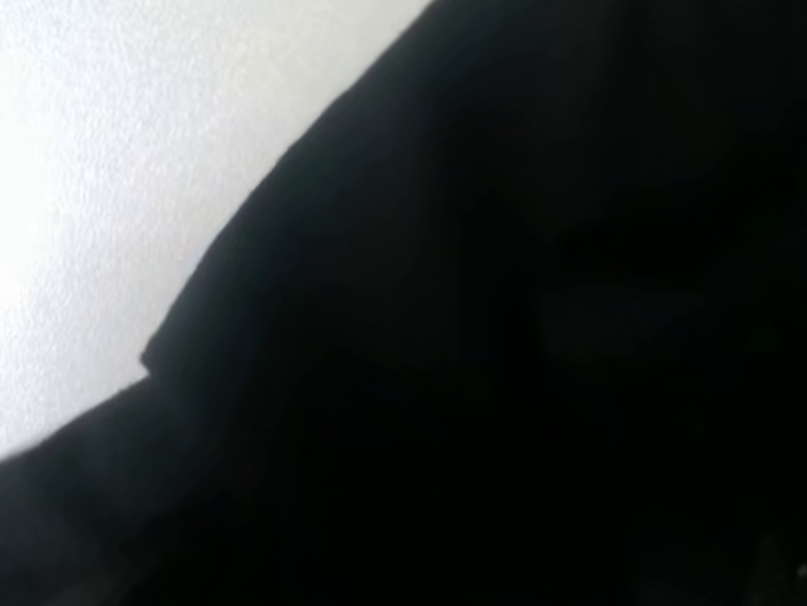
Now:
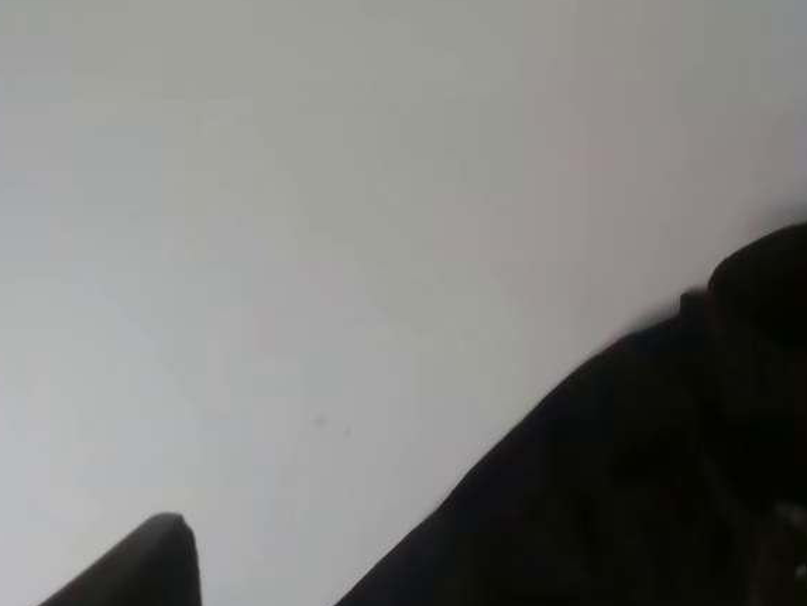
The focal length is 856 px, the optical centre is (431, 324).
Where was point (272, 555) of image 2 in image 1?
out of view
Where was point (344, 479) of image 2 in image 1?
out of view
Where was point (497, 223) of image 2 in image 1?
out of view
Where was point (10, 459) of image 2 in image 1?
out of view
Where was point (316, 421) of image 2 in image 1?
out of view
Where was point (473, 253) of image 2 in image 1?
out of view
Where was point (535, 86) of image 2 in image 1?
out of view
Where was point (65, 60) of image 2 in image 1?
out of view
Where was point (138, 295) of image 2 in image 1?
out of view
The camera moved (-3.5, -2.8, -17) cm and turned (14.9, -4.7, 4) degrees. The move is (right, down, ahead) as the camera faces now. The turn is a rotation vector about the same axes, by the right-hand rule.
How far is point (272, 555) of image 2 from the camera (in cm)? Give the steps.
Match in image 1: out of view, so can't triangulate
Depth by eye ≈ 27.9 cm
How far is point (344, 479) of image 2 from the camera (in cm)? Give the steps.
Match in image 1: out of view, so can't triangulate
Depth by eye ≈ 27.6 cm
